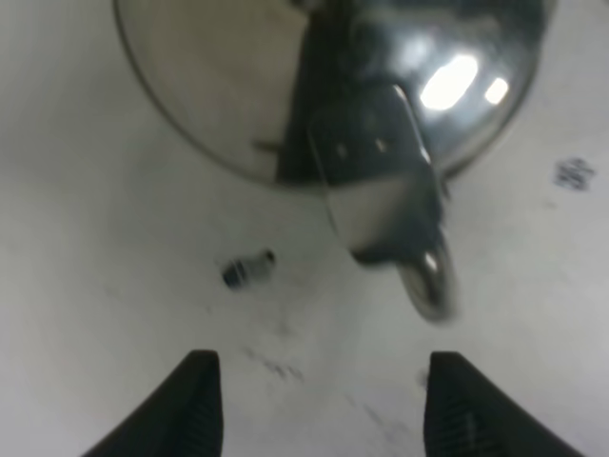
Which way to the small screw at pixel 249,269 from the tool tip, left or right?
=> Left
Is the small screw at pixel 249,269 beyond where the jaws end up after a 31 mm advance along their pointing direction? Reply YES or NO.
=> YES
